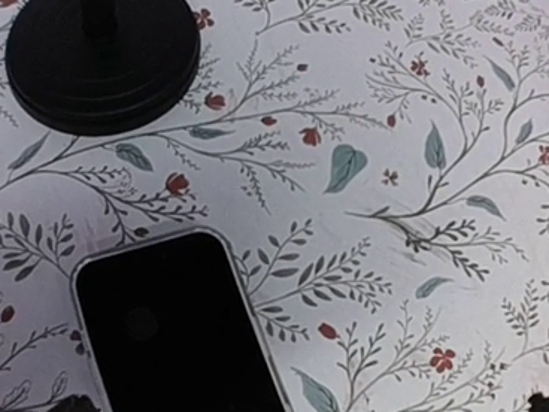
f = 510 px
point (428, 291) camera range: 0.254 m
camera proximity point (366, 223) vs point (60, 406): point (60, 406)
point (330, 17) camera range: 0.314 m
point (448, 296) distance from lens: 0.255 m
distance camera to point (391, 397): 0.230 m
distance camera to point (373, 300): 0.247 m
